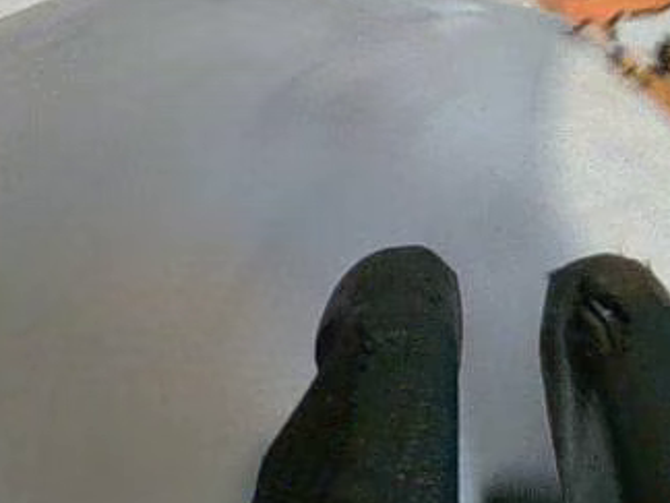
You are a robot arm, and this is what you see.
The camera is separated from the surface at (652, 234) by 49.7 cm.
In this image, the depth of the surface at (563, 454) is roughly 8.4 cm.
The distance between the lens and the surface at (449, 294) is 9.0 cm.
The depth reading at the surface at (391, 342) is 7.6 cm.
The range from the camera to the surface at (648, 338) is 7.4 cm.
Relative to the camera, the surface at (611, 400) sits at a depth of 7.0 cm.
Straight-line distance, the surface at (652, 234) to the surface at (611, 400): 46.1 cm.
